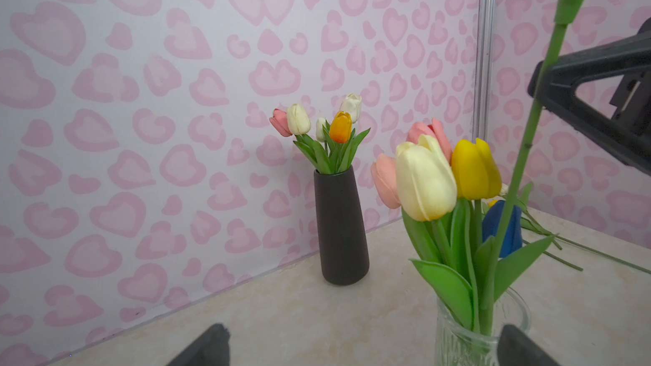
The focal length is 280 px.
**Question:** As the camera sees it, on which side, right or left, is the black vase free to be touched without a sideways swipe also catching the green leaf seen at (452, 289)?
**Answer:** left

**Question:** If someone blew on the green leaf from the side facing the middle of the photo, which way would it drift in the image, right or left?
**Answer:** right

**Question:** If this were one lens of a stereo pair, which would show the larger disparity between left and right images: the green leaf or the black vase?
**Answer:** the green leaf

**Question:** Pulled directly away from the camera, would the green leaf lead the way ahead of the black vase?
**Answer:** no

